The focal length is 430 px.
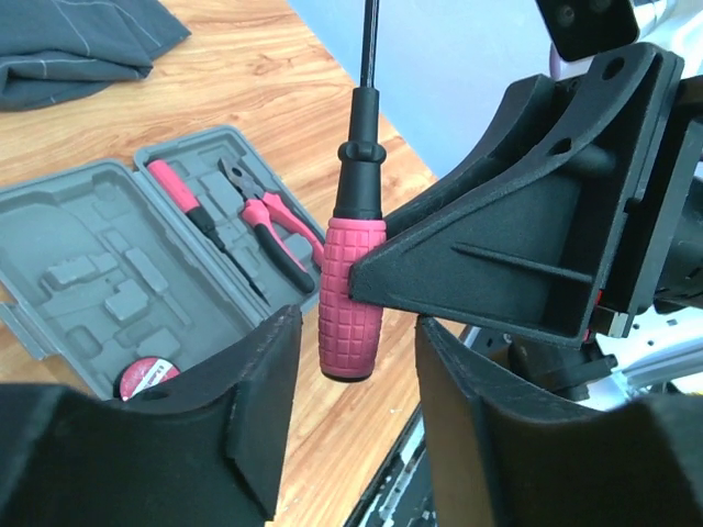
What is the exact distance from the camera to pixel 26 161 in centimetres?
33.3

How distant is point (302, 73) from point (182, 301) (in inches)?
15.84

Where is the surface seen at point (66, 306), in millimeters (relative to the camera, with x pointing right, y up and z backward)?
(-201, -27, -292)

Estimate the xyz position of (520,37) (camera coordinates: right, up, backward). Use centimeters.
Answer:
(22.0, 31.2, -57.6)

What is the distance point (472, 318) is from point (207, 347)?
258 millimetres

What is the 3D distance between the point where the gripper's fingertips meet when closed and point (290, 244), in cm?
27.9

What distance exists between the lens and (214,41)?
52.9 cm

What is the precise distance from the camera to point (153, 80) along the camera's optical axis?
44.3 cm

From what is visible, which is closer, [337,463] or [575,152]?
[575,152]

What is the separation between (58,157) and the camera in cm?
34.8

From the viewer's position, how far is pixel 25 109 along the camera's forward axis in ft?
1.143

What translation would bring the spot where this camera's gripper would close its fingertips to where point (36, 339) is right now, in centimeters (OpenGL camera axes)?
(-19.1, -2.5, -10.4)

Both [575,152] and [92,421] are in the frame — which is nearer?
[92,421]

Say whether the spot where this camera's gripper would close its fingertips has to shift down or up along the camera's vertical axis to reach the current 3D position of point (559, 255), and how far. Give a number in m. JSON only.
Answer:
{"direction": "up", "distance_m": 0.023}

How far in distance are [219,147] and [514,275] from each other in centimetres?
37.9

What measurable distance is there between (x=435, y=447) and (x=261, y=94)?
0.517 metres

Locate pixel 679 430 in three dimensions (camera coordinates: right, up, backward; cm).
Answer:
(2.5, -1.3, -3.2)

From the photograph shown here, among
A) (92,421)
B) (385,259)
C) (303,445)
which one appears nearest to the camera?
(92,421)

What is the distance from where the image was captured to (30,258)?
11.76 inches

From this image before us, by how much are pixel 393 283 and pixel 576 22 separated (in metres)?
0.144

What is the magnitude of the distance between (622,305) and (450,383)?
8.8 centimetres

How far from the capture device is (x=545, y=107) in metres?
0.174

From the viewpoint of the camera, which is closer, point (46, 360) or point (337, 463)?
point (46, 360)

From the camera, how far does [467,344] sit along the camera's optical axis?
1.738 ft

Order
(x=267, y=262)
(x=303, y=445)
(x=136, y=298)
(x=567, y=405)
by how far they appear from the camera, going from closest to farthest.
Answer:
1. (x=567, y=405)
2. (x=136, y=298)
3. (x=303, y=445)
4. (x=267, y=262)

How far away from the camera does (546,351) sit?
40.0 centimetres

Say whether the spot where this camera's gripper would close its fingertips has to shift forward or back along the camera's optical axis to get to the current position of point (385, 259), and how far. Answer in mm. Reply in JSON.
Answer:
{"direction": "back", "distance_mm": 19}
